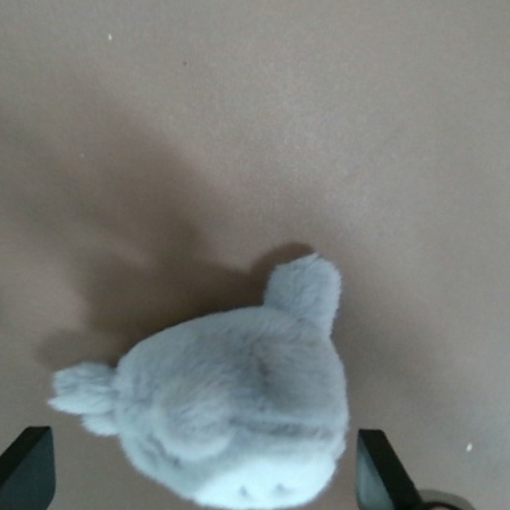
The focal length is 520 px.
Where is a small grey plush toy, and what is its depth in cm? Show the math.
Location: (225, 407)
Edges: (186, 322), (275, 507)
Size in pixels = √((275 - 186)² + (507 - 322)²) = 205 px
Actual size ≈ 7.4 cm
Depth = focal length × actual size / size in pixels = 520 × 7.4 / 205 = 18.8 cm
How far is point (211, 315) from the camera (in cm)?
20.5
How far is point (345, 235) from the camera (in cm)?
21.9
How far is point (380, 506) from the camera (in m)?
0.123
